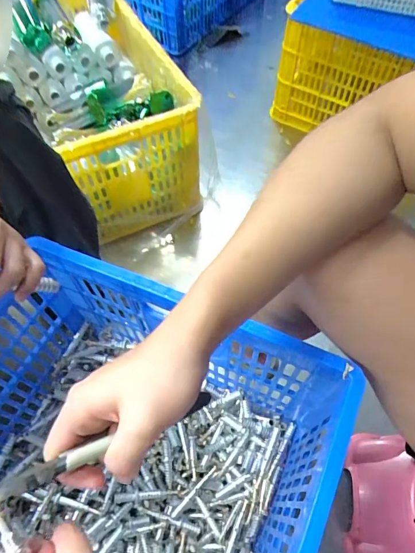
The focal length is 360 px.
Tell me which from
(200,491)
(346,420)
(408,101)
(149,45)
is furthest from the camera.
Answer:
(149,45)

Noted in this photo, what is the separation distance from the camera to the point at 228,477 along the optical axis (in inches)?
22.88

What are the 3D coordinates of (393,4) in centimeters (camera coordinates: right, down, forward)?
(33.7, -47.7, 72.7)

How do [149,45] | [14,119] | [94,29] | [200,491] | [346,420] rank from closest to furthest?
[346,420], [14,119], [200,491], [149,45], [94,29]

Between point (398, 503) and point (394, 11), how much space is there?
87.7 cm

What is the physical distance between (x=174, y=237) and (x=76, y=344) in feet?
1.48

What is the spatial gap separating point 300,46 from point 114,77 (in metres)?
0.49

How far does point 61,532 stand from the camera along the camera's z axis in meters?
0.22

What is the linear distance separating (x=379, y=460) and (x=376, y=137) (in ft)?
1.85

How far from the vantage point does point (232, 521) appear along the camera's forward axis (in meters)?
0.55

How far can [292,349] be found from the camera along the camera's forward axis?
0.42m

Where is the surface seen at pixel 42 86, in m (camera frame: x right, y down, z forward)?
(-0.389, -0.439, 0.968)

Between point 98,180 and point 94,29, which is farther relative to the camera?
point 94,29

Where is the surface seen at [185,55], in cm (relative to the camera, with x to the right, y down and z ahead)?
(-6.9, -73.0, 137.8)

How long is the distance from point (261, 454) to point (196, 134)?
68.5 centimetres

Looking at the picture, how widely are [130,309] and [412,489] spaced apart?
0.51m

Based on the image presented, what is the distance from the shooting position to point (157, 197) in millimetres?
963

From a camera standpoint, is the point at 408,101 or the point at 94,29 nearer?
the point at 408,101

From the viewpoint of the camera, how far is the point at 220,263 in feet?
0.91

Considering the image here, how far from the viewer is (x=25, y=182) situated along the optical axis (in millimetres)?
551

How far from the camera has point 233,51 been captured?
1.44 m

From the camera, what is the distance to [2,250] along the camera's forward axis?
319 millimetres

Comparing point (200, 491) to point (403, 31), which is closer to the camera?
point (200, 491)
